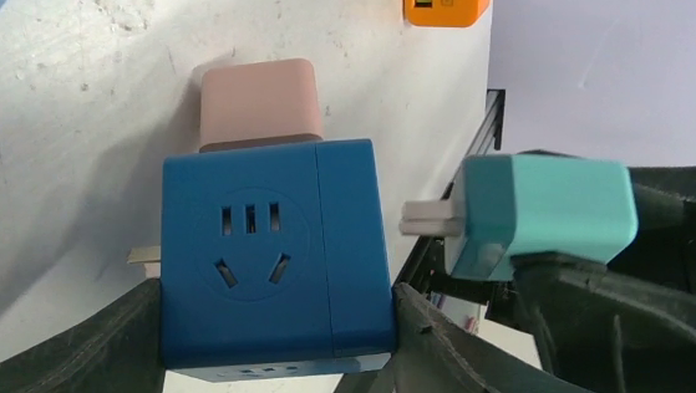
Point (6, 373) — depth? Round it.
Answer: 3 inches
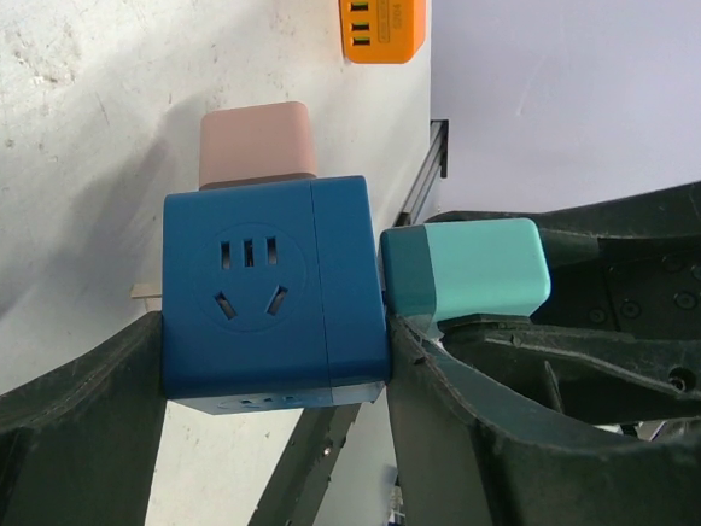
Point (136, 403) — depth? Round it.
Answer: 4 inches
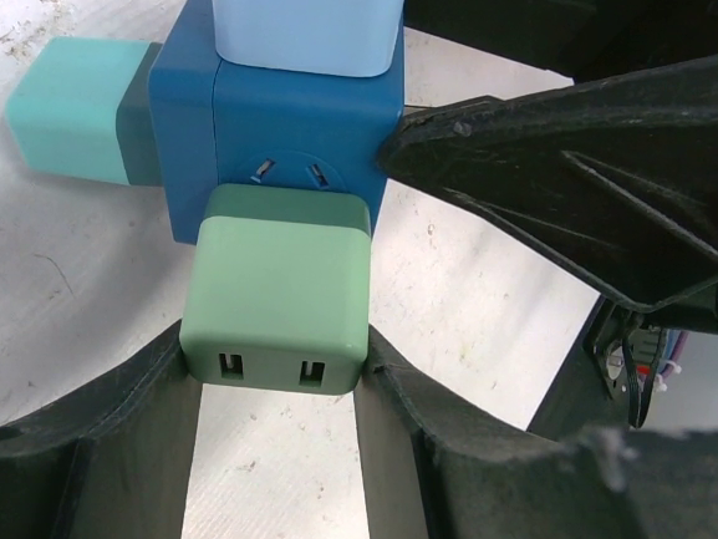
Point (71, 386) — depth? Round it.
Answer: 7 inches
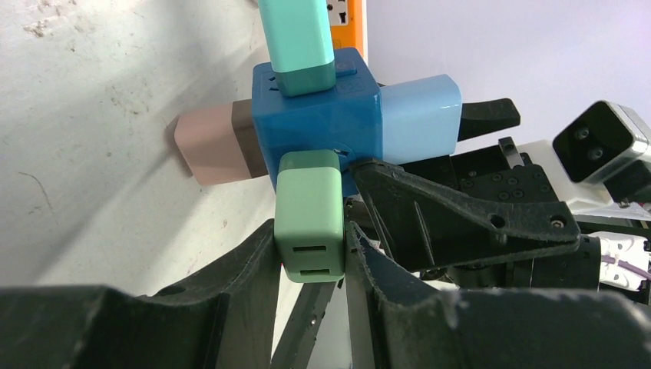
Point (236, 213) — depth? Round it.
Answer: 10 inches
